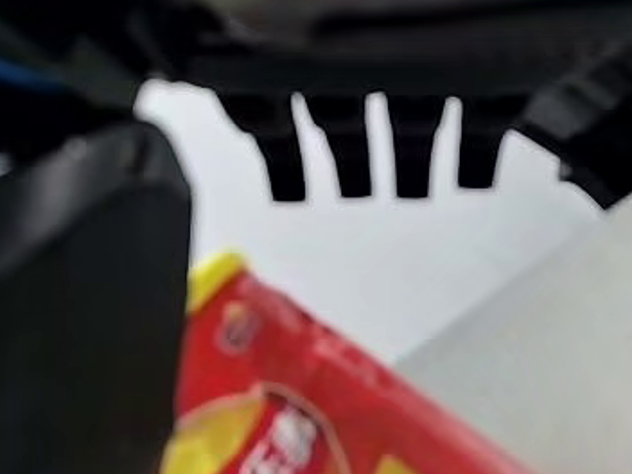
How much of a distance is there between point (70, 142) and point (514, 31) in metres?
0.05

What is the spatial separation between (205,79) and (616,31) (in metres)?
0.05

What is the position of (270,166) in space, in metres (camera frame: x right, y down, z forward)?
(-0.011, -0.018, 0.137)

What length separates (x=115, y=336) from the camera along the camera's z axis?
0.08 metres

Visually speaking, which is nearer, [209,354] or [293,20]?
[293,20]

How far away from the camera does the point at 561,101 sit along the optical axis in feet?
3.12

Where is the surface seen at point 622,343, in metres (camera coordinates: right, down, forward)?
(0.199, 0.070, 0.330)

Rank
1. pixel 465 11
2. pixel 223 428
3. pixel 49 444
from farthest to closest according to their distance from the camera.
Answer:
pixel 223 428 > pixel 49 444 > pixel 465 11

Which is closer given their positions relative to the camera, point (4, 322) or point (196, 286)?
point (4, 322)

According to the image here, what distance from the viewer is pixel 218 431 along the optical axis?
5.70 inches

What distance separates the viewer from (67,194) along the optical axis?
0.07 metres

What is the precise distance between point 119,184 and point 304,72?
0.03 m

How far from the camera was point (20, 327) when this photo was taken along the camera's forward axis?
6.5 cm

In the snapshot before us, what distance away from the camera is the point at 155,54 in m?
0.07

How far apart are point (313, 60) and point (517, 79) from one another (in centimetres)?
2.5

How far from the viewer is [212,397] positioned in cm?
14.5

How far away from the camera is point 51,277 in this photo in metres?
0.07

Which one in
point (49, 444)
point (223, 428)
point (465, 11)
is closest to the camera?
point (465, 11)

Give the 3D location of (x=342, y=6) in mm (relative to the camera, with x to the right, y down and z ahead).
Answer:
(3, -22, 51)

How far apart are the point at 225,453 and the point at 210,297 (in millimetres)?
40

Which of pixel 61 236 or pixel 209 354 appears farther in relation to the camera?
pixel 209 354

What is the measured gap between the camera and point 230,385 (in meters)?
0.15

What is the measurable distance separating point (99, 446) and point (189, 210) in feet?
0.12
